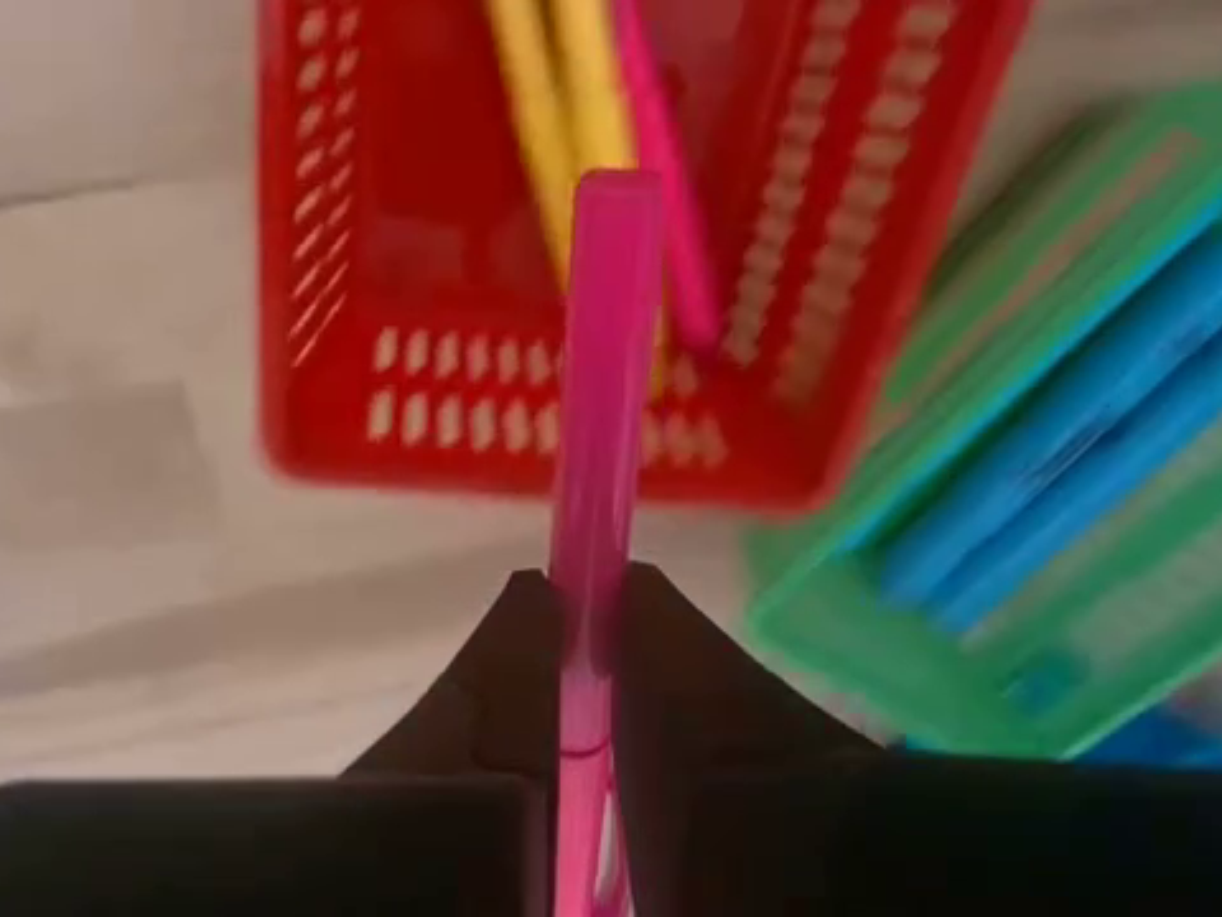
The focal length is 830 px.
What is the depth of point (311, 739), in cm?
27.3
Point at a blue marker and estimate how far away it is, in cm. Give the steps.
Position in the image: (1220, 276)
Edge pixels: (1045, 385), (1095, 440)
Size in pixels = √((1095 - 1045)² + (440 - 385)²) = 74 px
Physical size ≈ 1.9 cm
Distance from the camera = focal length × physical size / size in pixels = 830 × 1.9 / 74 = 21.3 cm
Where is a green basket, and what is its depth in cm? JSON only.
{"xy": [1187, 569], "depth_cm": 21.0}
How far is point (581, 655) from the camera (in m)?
0.093
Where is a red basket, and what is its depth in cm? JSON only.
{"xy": [831, 90], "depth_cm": 16.1}
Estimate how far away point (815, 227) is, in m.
0.166
